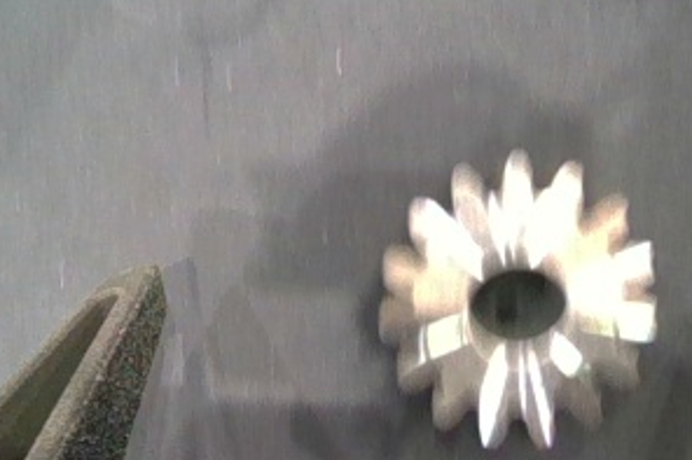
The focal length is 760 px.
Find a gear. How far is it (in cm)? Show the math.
Position in the image: (520, 307)
Edge pixels: (516, 150), (516, 419)
Apparent size = 419 - 150 = 269 px
Real size ≈ 4.1 cm
Distance from the camera = focal length * real size / apparent size = 760 * 4.1 / 269 = 11.6 cm
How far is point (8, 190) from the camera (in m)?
0.142
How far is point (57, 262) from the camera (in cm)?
14.5
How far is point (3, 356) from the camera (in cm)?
14.9
